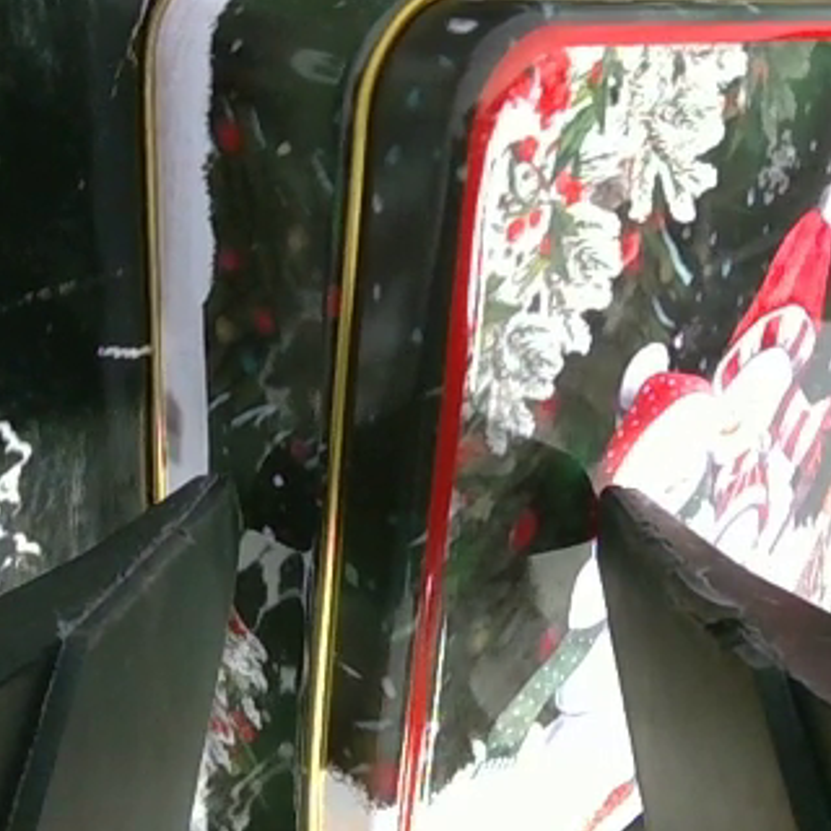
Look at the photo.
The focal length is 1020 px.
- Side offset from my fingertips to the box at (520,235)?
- 0.5 in to the right.
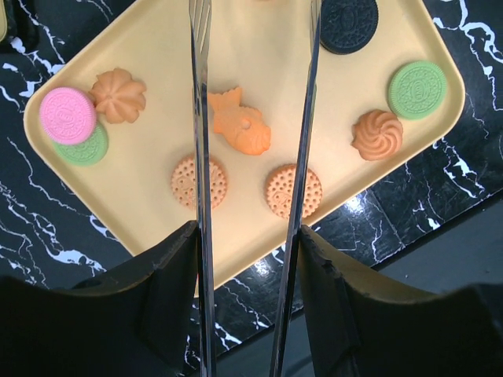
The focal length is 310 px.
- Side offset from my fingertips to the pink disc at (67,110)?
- 5.6 in to the left.
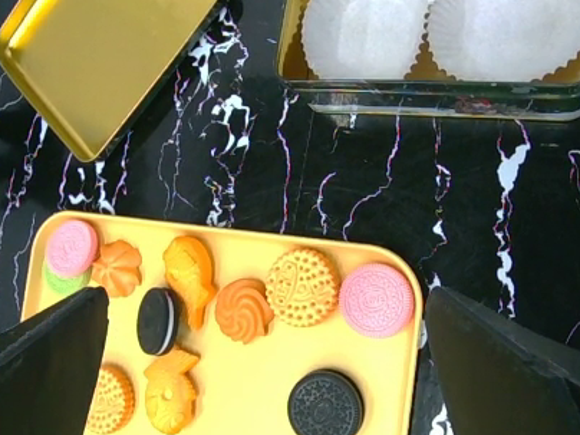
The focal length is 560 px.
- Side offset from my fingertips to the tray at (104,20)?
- 5.3 in to the left.
